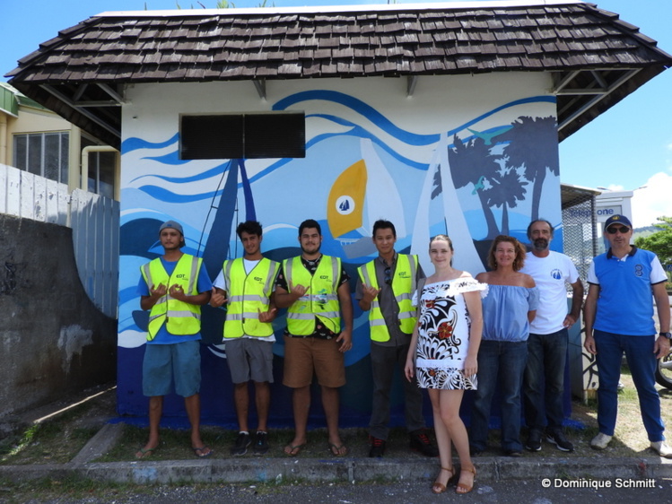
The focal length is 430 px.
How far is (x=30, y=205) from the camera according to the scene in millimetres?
4859

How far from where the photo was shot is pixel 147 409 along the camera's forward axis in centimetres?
471

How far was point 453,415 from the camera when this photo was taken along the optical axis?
11.1ft

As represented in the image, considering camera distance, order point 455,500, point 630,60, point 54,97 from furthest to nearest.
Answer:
1. point 54,97
2. point 630,60
3. point 455,500

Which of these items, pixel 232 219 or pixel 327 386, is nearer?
pixel 327 386

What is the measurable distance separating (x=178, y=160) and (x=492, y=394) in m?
4.08

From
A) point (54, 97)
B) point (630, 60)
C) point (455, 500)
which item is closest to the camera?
point (455, 500)

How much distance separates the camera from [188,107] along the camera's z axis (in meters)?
4.93

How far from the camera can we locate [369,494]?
137 inches

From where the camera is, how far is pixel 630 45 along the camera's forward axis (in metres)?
4.16

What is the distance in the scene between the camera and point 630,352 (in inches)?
157

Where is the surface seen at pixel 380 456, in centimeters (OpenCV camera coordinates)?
(40, 184, 387)

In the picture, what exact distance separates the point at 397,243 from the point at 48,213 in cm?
419

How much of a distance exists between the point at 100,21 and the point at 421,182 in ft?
13.3

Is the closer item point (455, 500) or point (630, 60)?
point (455, 500)

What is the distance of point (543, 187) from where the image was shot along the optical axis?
4719mm

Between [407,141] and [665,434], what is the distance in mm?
4144

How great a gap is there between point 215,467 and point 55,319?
296 centimetres

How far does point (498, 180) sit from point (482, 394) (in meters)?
2.30

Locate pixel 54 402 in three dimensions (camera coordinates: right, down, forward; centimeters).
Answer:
(-335, 179, 510)

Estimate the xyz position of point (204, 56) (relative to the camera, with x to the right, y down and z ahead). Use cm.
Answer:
(-134, -199, 437)

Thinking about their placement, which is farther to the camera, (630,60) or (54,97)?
(54,97)

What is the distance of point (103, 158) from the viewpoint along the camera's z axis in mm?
10031
